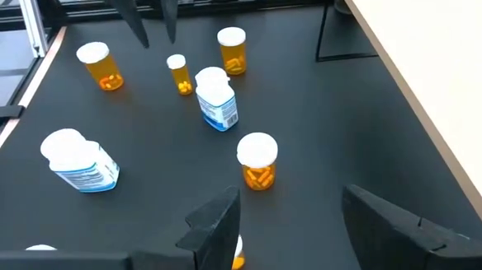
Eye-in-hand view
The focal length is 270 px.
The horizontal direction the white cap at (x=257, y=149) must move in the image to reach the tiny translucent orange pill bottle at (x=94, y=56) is left.
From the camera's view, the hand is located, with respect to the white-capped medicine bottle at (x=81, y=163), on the right.
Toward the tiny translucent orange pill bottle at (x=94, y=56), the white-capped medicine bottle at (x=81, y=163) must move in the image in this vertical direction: up.
